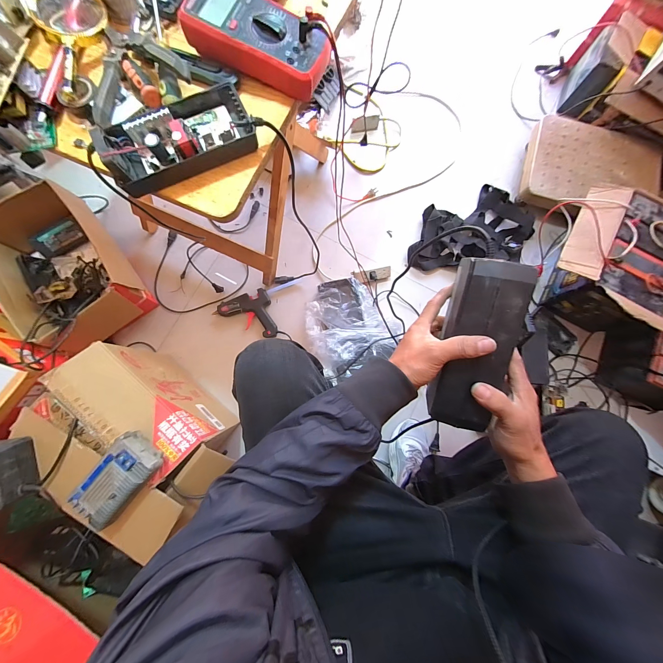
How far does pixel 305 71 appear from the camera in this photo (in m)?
0.361

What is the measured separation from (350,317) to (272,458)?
1.902 feet

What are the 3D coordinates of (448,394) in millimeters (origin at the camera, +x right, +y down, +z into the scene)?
(149, 81, 356)

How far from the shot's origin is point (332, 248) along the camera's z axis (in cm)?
92.1

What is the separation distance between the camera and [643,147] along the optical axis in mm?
868

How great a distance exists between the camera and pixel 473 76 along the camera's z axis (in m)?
1.086

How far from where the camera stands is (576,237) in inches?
29.02

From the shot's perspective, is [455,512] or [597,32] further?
[597,32]

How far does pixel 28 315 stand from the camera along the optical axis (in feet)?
2.416

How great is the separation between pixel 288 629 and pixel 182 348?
0.835 m

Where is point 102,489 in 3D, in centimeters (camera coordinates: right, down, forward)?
(-40.0, 27.7, 48.7)

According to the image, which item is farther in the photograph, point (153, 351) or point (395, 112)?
point (395, 112)

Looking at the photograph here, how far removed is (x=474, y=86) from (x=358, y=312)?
103.2cm

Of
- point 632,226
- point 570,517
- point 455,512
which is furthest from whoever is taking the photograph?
point 632,226

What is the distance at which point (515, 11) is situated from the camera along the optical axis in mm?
1108

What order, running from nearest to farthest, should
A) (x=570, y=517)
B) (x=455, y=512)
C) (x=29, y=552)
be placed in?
(x=570, y=517), (x=455, y=512), (x=29, y=552)

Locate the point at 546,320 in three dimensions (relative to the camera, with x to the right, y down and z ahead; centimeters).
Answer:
(67.9, -3.6, 87.8)

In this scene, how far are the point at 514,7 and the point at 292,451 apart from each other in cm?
179.9

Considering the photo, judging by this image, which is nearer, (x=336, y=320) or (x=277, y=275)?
(x=336, y=320)

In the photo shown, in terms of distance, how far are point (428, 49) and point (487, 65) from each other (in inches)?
9.69

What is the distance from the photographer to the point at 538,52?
1.049 metres

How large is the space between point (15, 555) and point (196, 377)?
0.507 metres

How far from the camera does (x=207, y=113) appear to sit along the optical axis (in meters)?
0.362
